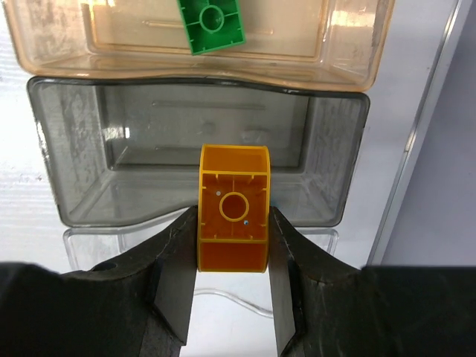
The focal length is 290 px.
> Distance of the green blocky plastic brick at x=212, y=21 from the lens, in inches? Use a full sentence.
Measured from the camera, the green blocky plastic brick at x=212, y=21 is 6.3 inches away.
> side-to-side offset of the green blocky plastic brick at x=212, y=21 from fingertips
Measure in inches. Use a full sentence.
Centering the tool tip on the green blocky plastic brick at x=212, y=21 calls for a sideways translation of 0.5 inches to the left.
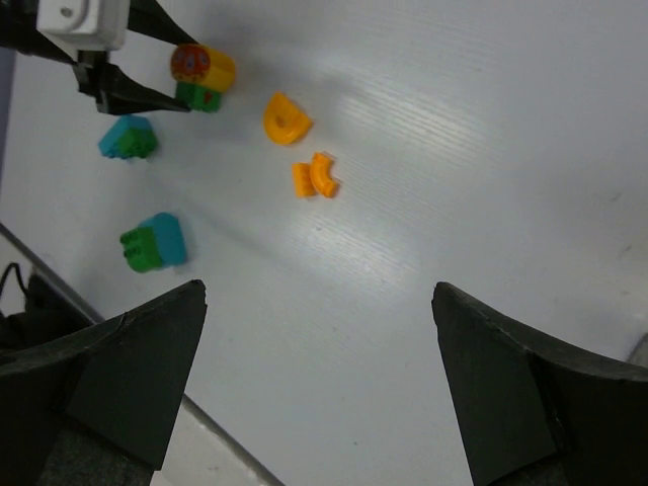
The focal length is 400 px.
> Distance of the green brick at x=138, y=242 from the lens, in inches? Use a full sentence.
Measured from the camera, the green brick at x=138, y=242 is 16.8 inches away.
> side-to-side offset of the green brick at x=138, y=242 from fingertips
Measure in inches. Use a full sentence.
Centering the tool tip on the green brick at x=138, y=242 calls for a sideways translation of 8.1 inches to the left.
